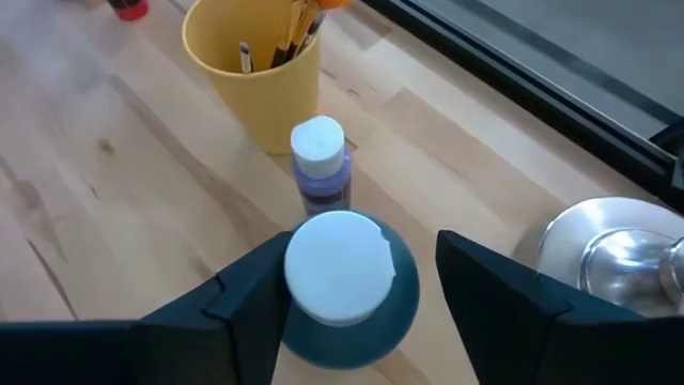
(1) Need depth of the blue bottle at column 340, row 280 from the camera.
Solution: 8.2 cm
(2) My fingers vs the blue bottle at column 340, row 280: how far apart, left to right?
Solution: Left: 1.0 cm
